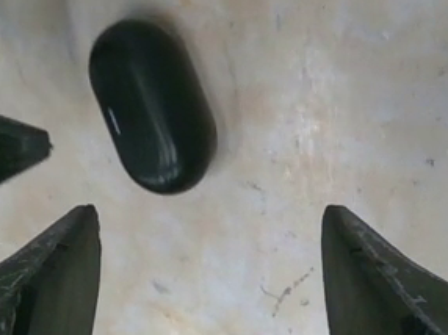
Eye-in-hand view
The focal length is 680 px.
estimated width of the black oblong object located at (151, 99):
1.5 inches.
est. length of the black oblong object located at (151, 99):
2.5 inches.
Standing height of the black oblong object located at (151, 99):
0.9 inches.
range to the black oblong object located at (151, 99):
9.5 inches.
